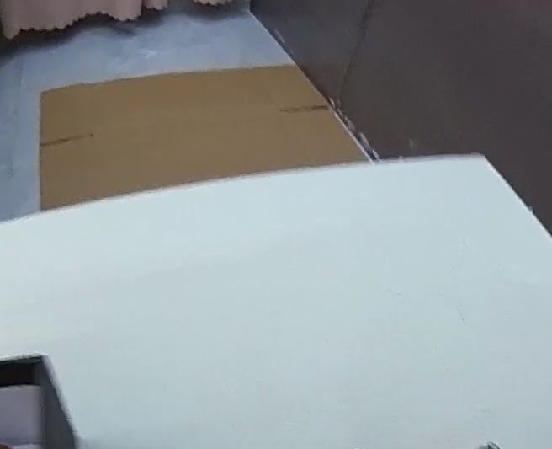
the point at 189,250 distance from lens	25.8 centimeters
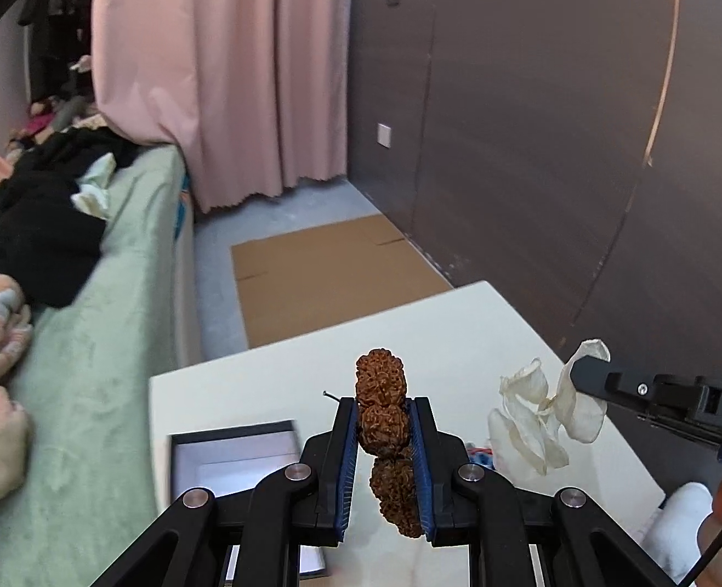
the point at 199,261 distance from lens	126.4 centimeters
